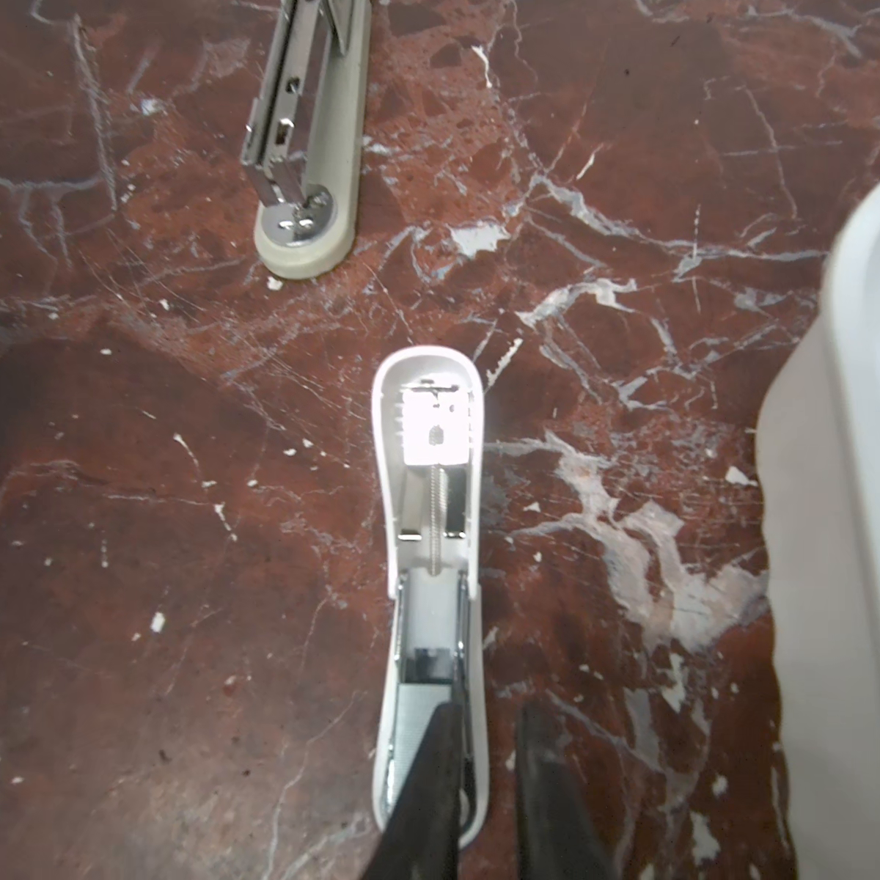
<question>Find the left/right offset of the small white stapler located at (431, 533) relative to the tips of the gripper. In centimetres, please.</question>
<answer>left: 1.1 centimetres</answer>
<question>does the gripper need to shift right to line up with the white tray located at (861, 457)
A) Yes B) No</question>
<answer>A) Yes</answer>
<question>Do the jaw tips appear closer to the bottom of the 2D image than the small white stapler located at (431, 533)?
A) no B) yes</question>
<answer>B) yes</answer>
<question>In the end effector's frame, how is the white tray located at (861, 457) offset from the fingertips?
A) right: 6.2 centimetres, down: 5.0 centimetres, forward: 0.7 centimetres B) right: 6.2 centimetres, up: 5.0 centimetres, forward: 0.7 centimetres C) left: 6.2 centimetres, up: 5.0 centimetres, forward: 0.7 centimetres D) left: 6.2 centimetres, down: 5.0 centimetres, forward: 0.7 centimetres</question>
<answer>B) right: 6.2 centimetres, up: 5.0 centimetres, forward: 0.7 centimetres</answer>
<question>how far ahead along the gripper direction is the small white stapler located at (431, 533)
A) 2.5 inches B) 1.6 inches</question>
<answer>B) 1.6 inches</answer>
